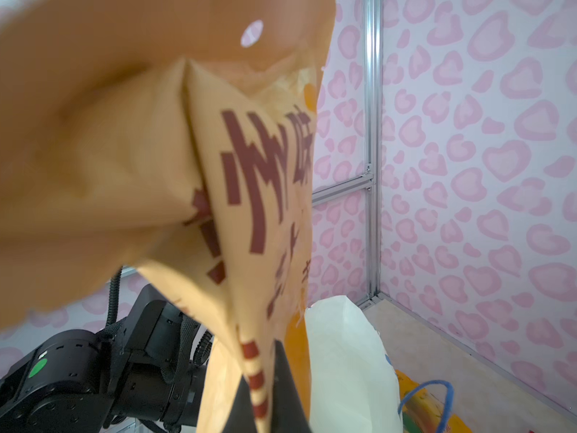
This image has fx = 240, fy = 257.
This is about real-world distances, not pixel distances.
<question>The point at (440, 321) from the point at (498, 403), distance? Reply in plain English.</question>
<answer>roughly 20.9 cm</answer>
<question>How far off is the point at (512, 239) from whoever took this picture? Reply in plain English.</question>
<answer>55.4 cm, roughly.</answer>
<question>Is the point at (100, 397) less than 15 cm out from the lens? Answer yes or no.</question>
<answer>no</answer>
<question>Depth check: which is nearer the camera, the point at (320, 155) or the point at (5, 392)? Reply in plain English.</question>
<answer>It looks like the point at (5, 392) is nearer.</answer>
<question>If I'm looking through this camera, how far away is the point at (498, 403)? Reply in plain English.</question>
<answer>It's about 55.9 cm away.</answer>
